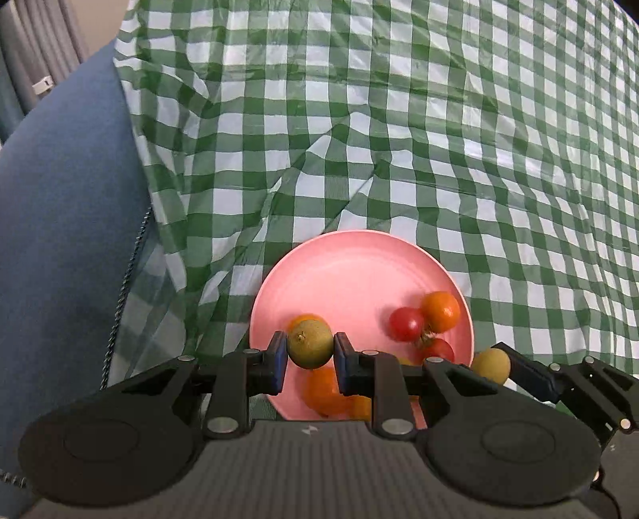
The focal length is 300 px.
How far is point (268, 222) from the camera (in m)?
0.307
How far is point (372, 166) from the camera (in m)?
0.354
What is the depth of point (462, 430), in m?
0.052
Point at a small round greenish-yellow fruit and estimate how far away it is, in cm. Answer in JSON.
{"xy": [310, 348], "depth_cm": 12.6}
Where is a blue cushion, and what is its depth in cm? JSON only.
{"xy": [64, 208], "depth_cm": 15.8}
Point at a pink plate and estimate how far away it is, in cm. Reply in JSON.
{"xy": [344, 276], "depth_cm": 27.8}
